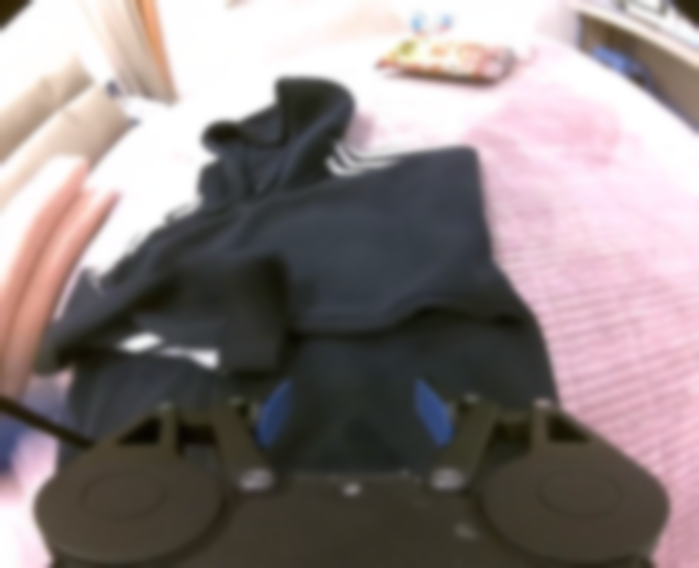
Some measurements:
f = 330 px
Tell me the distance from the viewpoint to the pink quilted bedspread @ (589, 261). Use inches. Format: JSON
{"answer_in": 8.9}

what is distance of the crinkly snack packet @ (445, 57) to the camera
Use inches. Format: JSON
{"answer_in": 18.1}

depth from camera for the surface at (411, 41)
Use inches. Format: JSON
{"answer_in": 19.5}

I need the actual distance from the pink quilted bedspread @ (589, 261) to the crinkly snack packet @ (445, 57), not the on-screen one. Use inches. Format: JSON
{"answer_in": 19.0}

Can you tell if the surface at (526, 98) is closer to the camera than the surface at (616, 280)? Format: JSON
{"answer": false}

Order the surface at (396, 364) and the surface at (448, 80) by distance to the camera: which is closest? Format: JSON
{"answer": "surface at (396, 364)"}

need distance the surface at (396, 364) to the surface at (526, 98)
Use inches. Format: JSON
{"answer_in": 20.1}

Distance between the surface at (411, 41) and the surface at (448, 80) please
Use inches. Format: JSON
{"answer_in": 4.9}

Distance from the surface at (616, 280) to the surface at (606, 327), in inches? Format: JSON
{"answer_in": 2.1}

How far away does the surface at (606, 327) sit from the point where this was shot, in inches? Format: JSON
{"answer_in": 7.5}

